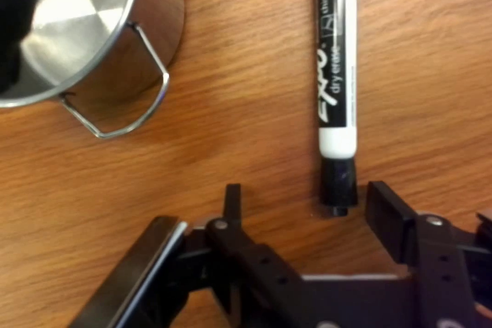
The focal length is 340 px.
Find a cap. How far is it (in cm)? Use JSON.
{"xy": [339, 195], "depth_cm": 17.0}
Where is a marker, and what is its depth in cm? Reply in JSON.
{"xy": [339, 134], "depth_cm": 16.5}
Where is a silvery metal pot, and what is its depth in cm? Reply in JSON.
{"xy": [97, 31], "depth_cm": 17.1}
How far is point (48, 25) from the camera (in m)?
0.168
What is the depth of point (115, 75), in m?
0.125
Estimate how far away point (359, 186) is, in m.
0.181
